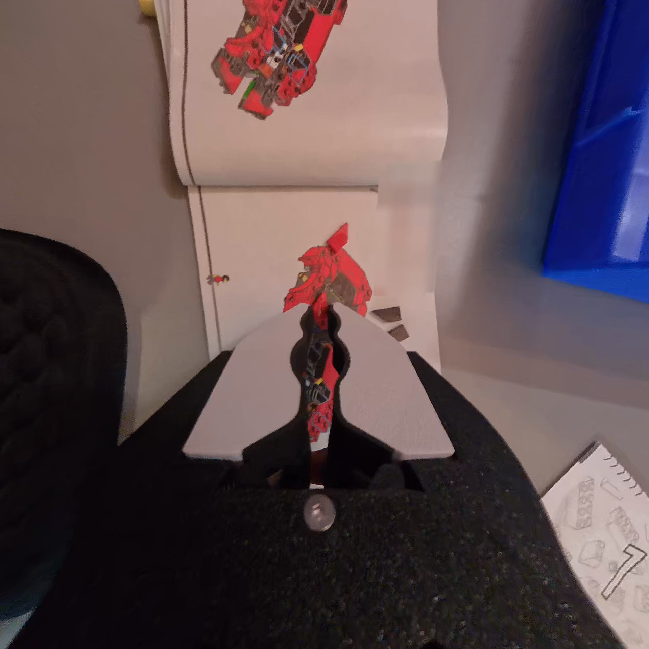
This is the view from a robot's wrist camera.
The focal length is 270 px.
Q1. The surface at (341,160) vs the surface at (172,412): is the first one farther from the camera? Write 1 for yes and 0 for no.
A1. 1

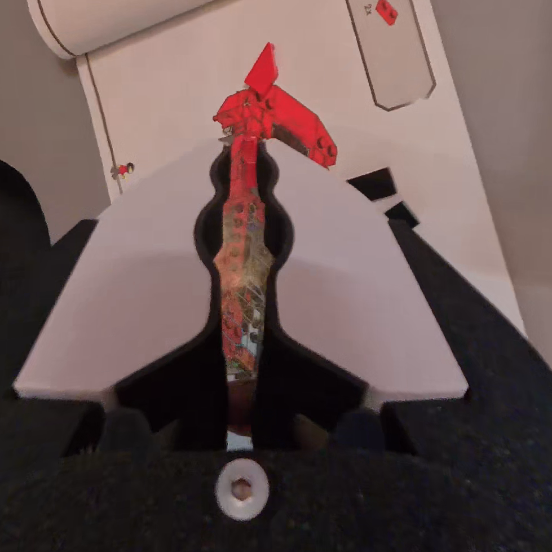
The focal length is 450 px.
Q2. The surface at (57,310) vs the surface at (418,13): is the first one farther from the camera? Write 1 for yes and 0 for no.
A2. 0

